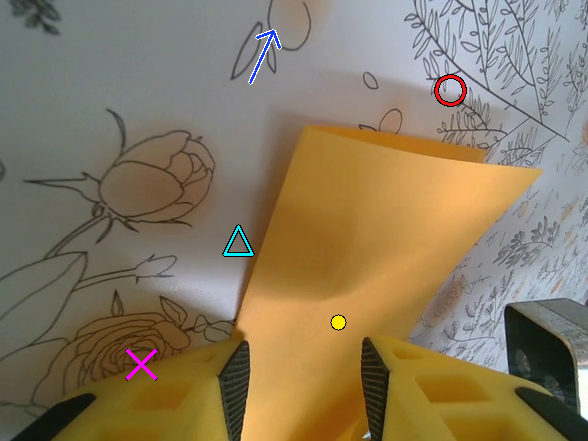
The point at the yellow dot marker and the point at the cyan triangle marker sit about 5 cm from each other.
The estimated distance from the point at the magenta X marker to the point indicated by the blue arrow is 7 cm.
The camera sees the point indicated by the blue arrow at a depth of 6 cm.
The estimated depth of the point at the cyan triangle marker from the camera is 8 cm.
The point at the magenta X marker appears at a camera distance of 8 cm.
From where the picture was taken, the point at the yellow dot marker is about 12 cm away.
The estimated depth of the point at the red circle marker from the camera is 10 cm.
